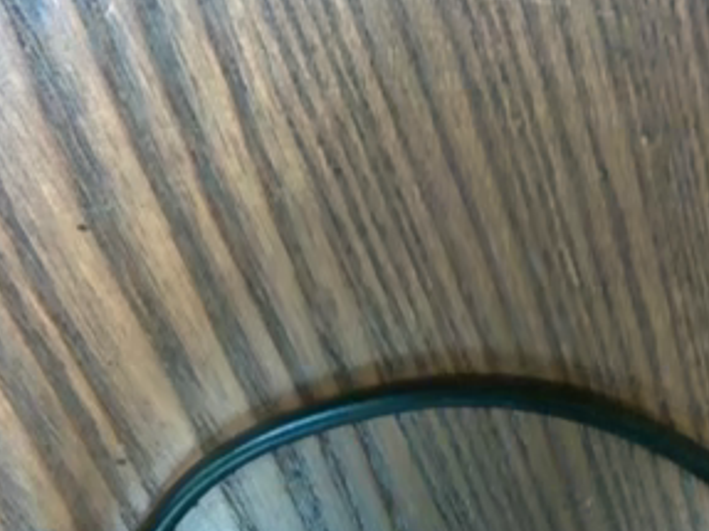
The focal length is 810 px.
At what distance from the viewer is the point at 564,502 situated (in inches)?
3.69

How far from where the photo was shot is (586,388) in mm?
88

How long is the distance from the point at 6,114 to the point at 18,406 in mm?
34

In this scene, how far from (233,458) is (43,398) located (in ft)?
0.074

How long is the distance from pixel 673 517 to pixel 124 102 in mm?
78

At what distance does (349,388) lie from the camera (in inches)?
3.57

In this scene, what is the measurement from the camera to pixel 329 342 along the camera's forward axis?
0.291ft

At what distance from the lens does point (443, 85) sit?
78mm

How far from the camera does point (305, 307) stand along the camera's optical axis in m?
0.087

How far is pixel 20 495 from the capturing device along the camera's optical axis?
10.0 centimetres

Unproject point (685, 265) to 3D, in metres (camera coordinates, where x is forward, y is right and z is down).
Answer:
(0.082, 0.035, 0.000)

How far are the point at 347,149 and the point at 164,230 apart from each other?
21mm

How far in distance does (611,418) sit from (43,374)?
65mm

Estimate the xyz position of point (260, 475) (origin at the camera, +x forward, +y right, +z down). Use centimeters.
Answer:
(9.6, -1.1, 2.5)

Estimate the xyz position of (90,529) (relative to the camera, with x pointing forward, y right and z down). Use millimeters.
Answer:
(102, -33, 33)

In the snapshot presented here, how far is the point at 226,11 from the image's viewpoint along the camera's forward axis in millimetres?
77

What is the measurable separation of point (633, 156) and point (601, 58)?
10 mm

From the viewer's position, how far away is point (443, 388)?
3.47 inches
